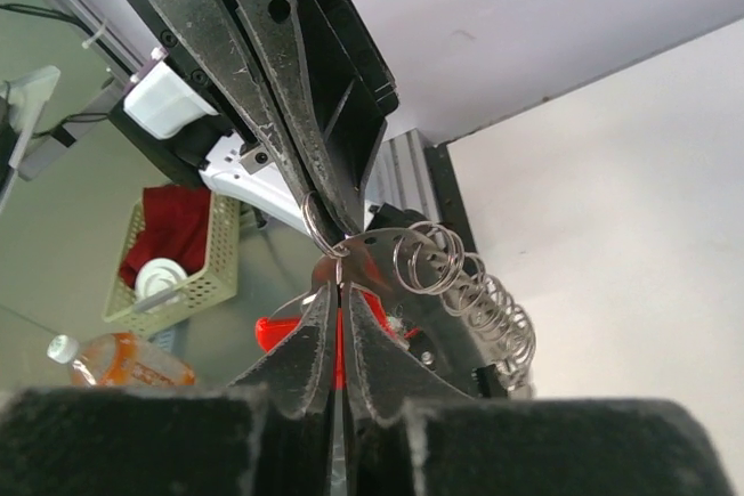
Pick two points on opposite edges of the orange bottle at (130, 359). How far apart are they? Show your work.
True size ~ 16.1 cm
Opposite edges: (51, 358), (180, 360)
Size in the image = sqrt((180 - 51)**2 + (360 - 358)**2) = 129 px
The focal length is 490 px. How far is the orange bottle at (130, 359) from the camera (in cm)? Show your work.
Distance from the camera = focal length * true size / size in the image = 490 * 16.1 / 129 = 61.2 cm
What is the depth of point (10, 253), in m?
1.304
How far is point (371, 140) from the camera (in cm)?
19.7
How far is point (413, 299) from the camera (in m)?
0.162
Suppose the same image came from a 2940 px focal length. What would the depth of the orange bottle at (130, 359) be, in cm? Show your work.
Distance from the camera = focal length * true size / size in the image = 2940 * 16.1 / 129 = 366.9 cm
